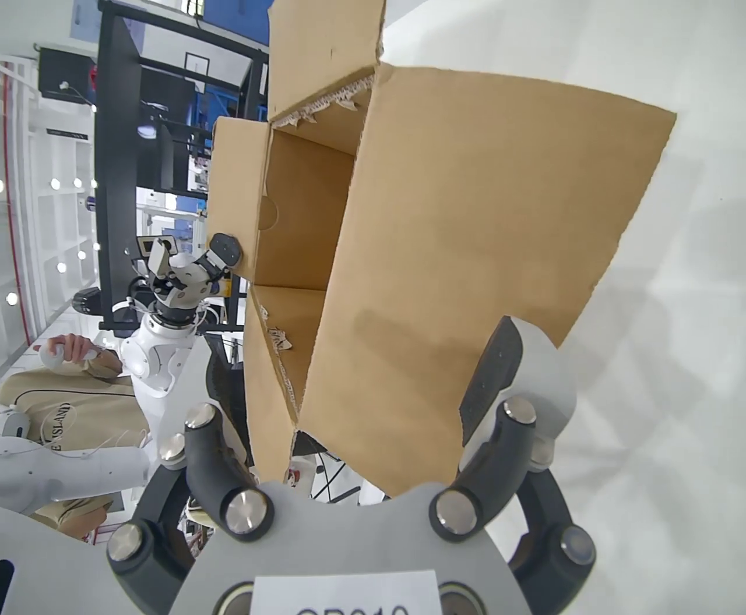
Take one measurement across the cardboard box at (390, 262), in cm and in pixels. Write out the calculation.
Real span: about 22.7 cm
Edge pixels: (321, 442), (465, 72)
Apparent span = sqrt((465 - 321)^2 + (442 - 72)^2) = 397 px
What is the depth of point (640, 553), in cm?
15.4
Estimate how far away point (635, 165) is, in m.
0.096
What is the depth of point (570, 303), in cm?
11.6
